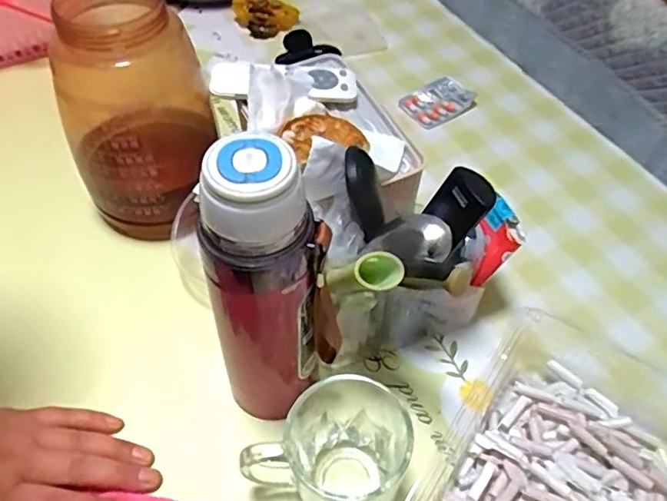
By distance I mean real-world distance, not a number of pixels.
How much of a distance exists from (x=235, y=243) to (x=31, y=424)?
23.0cm

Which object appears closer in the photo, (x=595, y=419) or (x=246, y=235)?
(x=246, y=235)

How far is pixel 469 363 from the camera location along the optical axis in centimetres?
46.4

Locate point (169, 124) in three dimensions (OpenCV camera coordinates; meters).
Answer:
(-0.135, -0.104, 0.479)

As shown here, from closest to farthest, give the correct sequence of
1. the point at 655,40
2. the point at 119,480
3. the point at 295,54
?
1. the point at 119,480
2. the point at 295,54
3. the point at 655,40

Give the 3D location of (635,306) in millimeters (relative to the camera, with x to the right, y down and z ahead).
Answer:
(260, 48, 500)

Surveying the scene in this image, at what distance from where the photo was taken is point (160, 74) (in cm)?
46.9

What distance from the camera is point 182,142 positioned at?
0.485 metres

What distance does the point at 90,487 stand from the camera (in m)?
0.377

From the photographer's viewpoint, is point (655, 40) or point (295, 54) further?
point (655, 40)

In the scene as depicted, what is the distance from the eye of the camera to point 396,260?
0.339m

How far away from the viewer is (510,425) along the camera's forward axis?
1.359 feet

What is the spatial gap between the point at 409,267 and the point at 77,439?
0.834ft

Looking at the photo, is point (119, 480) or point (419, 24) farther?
point (419, 24)

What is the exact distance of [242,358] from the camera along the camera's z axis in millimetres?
414

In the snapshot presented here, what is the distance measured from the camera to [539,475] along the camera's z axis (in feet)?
1.237

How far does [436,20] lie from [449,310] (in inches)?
17.98

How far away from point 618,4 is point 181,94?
2.900 feet

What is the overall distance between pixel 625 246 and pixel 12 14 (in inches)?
27.78

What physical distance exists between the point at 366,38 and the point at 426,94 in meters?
0.136

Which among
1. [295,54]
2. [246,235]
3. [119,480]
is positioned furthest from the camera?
[295,54]

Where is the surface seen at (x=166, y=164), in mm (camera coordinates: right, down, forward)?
(-140, -72, 486)

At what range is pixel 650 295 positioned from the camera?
50.2 centimetres
